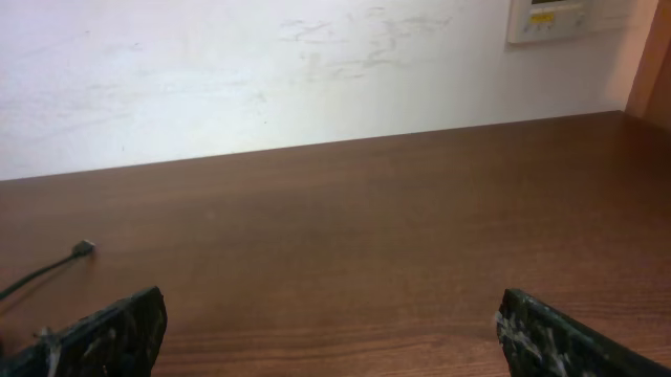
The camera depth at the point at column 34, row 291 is 363mm.
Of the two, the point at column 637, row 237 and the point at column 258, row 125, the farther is the point at column 258, row 125.
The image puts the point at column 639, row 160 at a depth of 470mm.
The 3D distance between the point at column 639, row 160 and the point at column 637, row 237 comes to 192mm.
